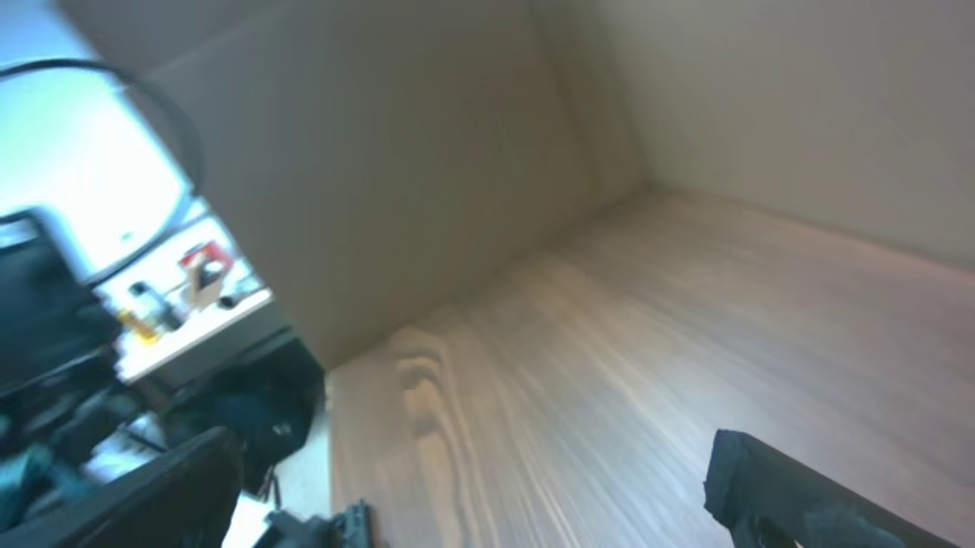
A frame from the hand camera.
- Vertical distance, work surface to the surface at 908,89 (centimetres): 20.9
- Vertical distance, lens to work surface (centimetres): 47.1
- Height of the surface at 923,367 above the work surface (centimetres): 0.0
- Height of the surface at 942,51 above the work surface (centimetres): 24.6
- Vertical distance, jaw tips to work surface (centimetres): 40.2
